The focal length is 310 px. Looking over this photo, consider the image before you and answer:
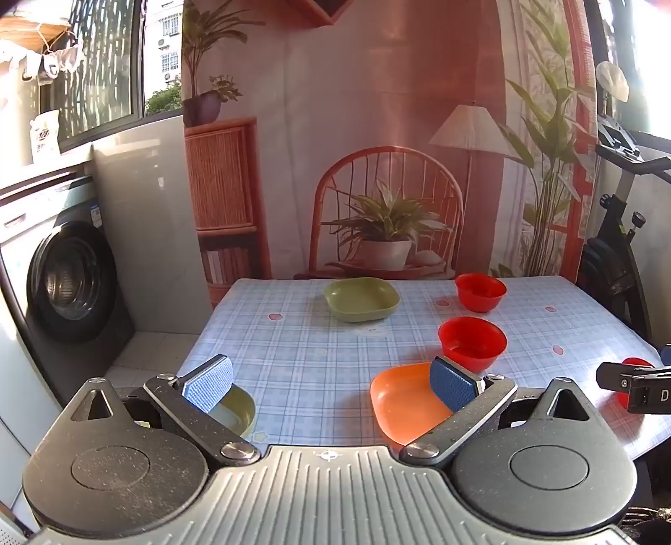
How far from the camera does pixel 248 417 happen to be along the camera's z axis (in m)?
0.366

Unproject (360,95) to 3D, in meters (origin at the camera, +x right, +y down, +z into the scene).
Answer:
(0.075, -0.448, 0.652)

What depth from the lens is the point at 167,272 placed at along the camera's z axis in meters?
1.265

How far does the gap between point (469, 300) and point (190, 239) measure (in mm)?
1066

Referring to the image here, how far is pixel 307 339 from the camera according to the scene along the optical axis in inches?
21.57

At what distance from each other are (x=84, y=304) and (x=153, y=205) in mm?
514

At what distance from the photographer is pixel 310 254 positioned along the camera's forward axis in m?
0.845

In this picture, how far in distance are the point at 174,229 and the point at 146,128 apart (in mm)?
447

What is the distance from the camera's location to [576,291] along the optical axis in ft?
2.116

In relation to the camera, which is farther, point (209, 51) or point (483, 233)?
point (483, 233)

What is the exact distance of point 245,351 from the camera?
51.9 centimetres

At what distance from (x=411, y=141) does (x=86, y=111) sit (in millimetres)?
1683

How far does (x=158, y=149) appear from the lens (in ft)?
3.362

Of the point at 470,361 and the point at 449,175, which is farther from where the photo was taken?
the point at 449,175

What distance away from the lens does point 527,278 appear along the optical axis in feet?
2.380

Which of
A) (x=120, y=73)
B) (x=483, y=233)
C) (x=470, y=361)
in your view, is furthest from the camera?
(x=120, y=73)

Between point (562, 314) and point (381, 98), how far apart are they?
0.656 metres

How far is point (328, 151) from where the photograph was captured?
0.716 m

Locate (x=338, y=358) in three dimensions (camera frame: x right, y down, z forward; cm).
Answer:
(1.4, 12.1, 49.9)

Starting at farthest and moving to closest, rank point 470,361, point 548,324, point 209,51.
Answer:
point 209,51 > point 548,324 > point 470,361

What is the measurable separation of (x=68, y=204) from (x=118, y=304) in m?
0.552

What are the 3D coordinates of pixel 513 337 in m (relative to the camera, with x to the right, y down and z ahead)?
(0.350, 0.102, 0.516)
